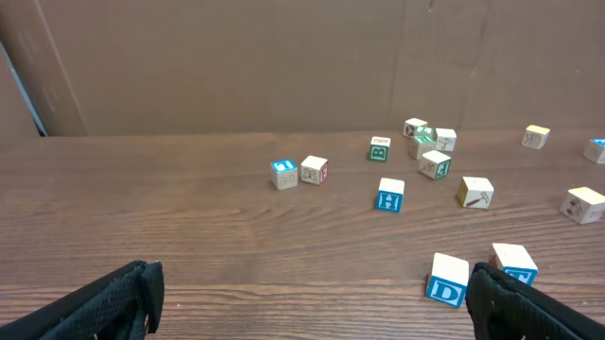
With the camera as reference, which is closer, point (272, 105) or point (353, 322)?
point (353, 322)

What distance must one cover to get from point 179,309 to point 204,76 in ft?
1.46

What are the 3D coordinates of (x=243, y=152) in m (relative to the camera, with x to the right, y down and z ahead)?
(-0.106, -0.033, 0.542)

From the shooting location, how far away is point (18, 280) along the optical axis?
0.999ft

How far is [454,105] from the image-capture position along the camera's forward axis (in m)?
0.60

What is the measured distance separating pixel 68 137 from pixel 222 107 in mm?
363

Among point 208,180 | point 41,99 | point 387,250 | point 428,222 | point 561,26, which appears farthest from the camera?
point 41,99

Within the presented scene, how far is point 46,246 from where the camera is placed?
34.4 cm

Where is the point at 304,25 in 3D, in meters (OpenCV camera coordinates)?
(0.002, -0.253, 0.530)

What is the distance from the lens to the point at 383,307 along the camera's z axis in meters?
0.27

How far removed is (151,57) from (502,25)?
62.9 cm

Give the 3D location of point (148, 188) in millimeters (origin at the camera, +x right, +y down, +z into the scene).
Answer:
(-227, 26, 448)

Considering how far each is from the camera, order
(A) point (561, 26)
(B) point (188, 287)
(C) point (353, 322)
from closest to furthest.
(C) point (353, 322) → (B) point (188, 287) → (A) point (561, 26)

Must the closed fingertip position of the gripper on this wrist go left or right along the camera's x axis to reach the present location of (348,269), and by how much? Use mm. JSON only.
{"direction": "right", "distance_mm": 46}

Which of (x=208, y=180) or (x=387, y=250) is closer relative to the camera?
(x=387, y=250)

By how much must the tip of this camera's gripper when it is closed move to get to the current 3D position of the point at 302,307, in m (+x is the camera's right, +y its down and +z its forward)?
(0.000, 0.087, 0.176)

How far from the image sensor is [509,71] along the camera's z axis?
56.2 centimetres

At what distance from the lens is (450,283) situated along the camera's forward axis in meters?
0.26

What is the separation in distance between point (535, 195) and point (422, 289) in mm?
253

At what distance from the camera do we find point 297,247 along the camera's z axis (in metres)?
0.34

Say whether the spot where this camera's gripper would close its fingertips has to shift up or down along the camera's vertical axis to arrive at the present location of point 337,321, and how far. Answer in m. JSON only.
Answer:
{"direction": "down", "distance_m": 0.093}

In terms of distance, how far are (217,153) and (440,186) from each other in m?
0.37

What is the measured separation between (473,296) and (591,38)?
2.280 feet

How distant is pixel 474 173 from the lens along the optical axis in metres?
0.47

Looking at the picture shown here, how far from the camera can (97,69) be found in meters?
0.59

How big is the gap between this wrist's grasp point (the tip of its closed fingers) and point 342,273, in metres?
0.22

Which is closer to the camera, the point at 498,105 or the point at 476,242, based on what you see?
the point at 476,242
